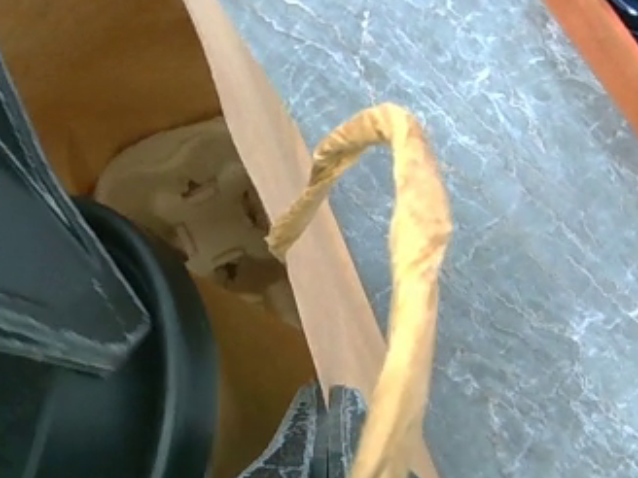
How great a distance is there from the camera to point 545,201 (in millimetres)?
519

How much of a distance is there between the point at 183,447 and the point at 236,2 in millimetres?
470

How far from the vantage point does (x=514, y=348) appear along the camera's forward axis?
49.2 centimetres

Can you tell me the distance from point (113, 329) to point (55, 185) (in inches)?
0.92

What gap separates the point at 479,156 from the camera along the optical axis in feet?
1.720

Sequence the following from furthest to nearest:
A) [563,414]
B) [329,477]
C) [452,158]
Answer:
[452,158]
[563,414]
[329,477]

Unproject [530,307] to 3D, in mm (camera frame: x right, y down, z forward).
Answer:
(140, 46, 500)

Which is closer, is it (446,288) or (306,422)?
(306,422)

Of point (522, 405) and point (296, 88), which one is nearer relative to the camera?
point (522, 405)

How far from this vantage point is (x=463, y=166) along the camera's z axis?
52.2 centimetres

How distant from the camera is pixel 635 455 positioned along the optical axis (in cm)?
47.9

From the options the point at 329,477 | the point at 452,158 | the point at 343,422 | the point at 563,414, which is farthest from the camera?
the point at 452,158

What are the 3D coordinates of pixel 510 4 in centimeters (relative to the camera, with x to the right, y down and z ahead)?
(13.8, -16.8, 55.5)

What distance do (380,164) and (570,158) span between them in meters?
0.134

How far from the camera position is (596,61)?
1.763 feet

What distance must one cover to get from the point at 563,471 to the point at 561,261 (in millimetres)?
139

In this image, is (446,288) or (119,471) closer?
(119,471)

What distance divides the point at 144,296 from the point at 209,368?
0.016 metres

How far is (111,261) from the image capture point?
123mm

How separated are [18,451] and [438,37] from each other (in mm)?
480

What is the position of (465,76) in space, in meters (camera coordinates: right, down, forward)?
(0.103, -0.113, 0.538)

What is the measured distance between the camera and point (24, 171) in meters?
0.114

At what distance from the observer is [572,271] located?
50.8cm
